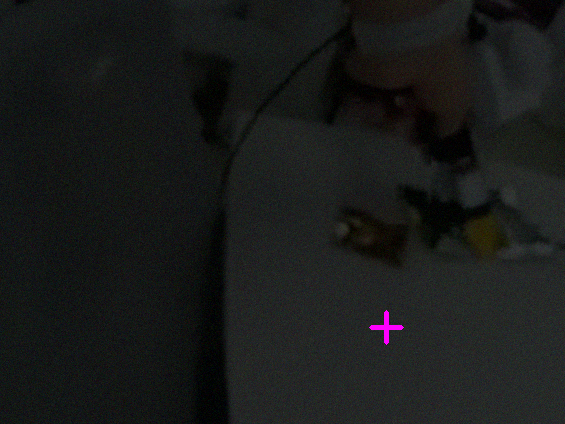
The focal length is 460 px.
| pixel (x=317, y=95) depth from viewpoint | 187 centimeters. |
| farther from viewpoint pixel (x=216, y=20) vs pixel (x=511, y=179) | Pixel (x=216, y=20). |
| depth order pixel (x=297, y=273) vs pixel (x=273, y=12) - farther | Pixel (x=273, y=12). |
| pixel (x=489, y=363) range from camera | 29 centimeters. |
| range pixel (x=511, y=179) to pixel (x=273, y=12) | 136 centimeters. |
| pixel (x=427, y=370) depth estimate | 28 centimeters. |
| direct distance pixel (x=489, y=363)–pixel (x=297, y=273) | 15 centimeters. |
